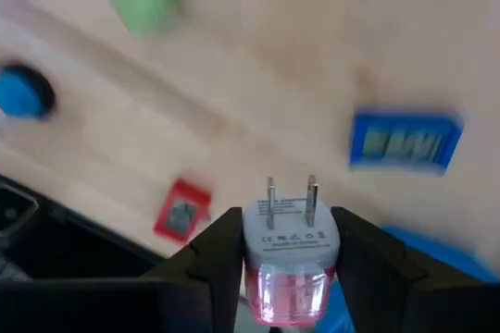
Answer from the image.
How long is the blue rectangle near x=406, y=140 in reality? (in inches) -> about 2.7 in
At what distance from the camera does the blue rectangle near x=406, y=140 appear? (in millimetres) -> about 199 mm
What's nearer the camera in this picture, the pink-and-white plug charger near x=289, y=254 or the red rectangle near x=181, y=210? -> the pink-and-white plug charger
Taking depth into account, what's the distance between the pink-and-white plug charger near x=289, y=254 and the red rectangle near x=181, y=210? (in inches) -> about 8.1 in
